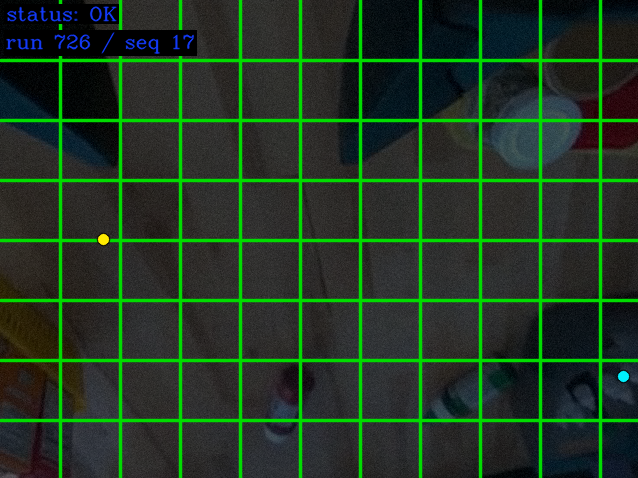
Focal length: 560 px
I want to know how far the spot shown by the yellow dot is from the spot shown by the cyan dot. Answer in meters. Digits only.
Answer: 0.564
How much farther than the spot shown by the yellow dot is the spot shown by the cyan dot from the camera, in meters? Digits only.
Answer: 0.208
